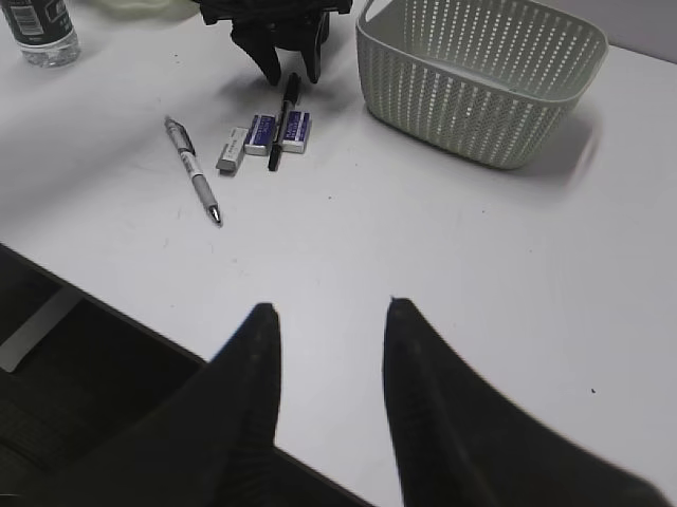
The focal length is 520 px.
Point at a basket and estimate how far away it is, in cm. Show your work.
Position in the image: (480, 95)
Endpoints: (356, 27), (573, 106)
Span in pixels = sqrt((573 - 356)**2 + (106 - 27)**2) = 231 px
Real span ~ 19.2 cm
Distance from the camera = focal length * real span / span in pixels = 520 * 19.2 / 231 = 43.2 cm
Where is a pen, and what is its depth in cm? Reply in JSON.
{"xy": [177, 132], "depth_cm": 48.0}
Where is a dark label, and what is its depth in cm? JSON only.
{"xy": [38, 21], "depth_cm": 51.1}
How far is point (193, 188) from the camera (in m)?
0.450
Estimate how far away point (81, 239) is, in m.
0.413
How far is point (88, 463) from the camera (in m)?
0.062
